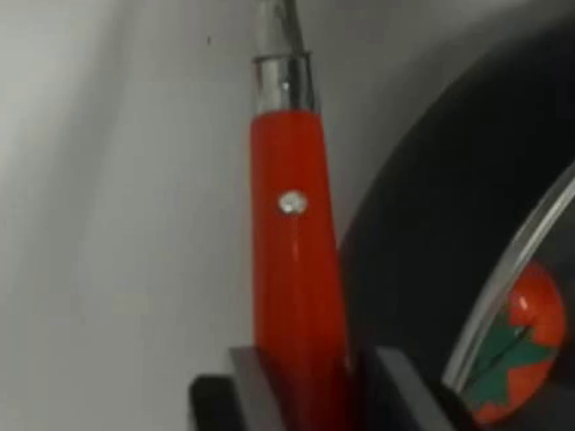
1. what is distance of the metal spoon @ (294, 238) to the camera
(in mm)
177 millimetres
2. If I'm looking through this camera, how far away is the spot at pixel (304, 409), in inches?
6.4 inches
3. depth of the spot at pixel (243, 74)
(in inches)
11.5 inches
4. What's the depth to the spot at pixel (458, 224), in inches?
9.4 inches
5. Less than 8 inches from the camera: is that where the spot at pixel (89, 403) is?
No
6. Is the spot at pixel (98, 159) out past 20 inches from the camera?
No
